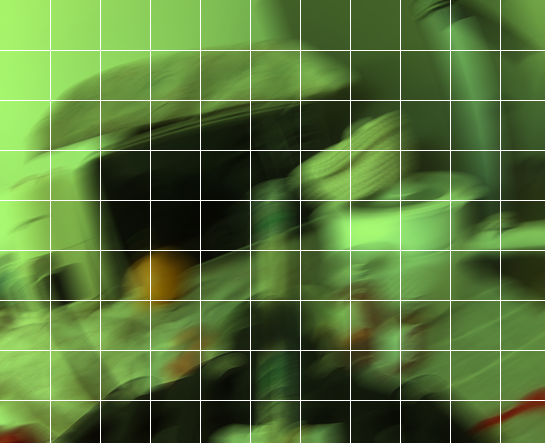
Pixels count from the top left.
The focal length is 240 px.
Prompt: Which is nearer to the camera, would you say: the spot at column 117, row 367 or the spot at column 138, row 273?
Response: Looking at the spot at column 117, row 367 and the spot at column 138, row 273, what sits nearer the lens is the spot at column 138, row 273.

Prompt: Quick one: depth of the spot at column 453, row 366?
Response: The spot at column 453, row 366 is at a depth of 26.4 centimetres.

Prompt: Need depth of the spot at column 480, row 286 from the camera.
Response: The range from the camera to the spot at column 480, row 286 is 38.6 centimetres.

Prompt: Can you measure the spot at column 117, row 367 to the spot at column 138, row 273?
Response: In the real scene, the spot at column 117, row 367 and the spot at column 138, row 273 are separated by 25.9 centimetres, point to point.

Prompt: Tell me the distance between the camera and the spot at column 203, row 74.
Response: The image puts the spot at column 203, row 74 at a depth of 45.5 centimetres.

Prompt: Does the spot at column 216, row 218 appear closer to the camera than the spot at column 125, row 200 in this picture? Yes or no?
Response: No.

